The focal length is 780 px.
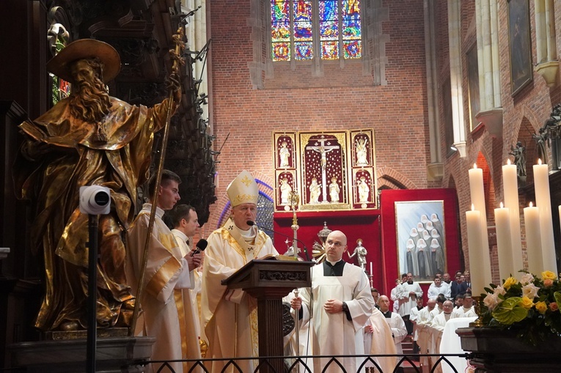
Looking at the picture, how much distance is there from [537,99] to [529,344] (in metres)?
11.0

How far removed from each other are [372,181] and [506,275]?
17702 millimetres

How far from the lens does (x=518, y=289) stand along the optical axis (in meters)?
4.32

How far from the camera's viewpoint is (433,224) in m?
20.8

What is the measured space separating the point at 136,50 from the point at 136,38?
0.39ft

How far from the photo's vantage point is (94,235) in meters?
3.08

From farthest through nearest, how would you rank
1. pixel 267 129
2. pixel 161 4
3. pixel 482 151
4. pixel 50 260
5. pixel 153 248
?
pixel 267 129 → pixel 482 151 → pixel 161 4 → pixel 153 248 → pixel 50 260

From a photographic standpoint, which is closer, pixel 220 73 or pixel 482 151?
pixel 482 151

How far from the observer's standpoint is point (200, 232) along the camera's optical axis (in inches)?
870

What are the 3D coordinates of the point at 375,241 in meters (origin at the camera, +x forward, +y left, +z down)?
(21.33, -2.58, 1.50)

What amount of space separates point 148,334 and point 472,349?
1.98 m

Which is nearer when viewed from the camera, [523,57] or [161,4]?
[161,4]

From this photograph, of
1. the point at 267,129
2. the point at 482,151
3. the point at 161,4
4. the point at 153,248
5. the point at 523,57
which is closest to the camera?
the point at 153,248

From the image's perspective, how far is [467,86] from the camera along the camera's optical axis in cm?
2002

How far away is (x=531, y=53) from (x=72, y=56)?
11888 mm

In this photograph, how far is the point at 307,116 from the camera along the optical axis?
75.4 feet

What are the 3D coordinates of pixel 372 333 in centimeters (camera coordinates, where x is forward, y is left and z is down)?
(968, -114, 182)

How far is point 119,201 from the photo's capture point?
156 inches

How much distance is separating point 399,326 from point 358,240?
7.89 m

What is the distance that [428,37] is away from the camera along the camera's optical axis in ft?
76.5

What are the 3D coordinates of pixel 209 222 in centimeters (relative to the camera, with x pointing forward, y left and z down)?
(2239, 204, 103)

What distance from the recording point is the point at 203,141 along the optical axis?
14.0 m

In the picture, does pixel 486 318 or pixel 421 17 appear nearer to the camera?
pixel 486 318
